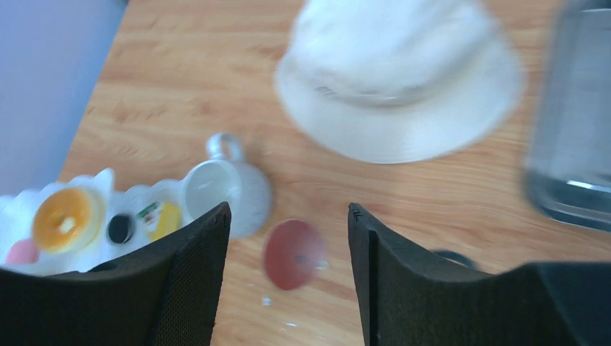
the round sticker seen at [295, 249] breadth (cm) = 8.4
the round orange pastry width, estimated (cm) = 7.1
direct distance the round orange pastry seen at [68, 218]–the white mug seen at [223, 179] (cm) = 15.7
